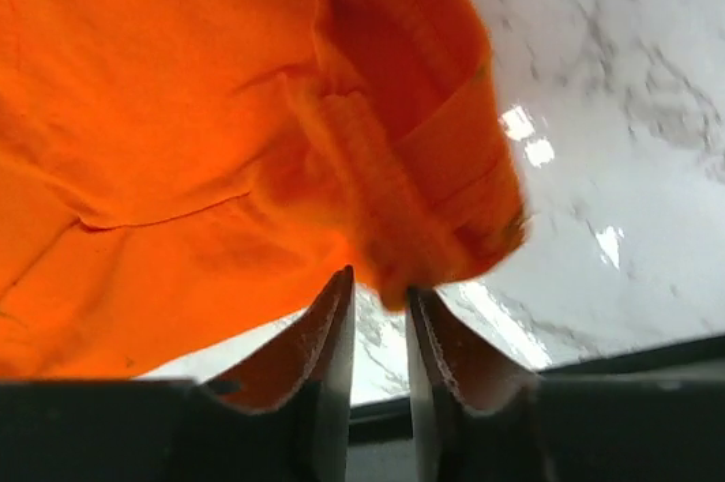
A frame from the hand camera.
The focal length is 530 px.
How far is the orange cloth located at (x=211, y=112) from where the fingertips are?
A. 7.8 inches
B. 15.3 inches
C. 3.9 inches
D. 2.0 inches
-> C
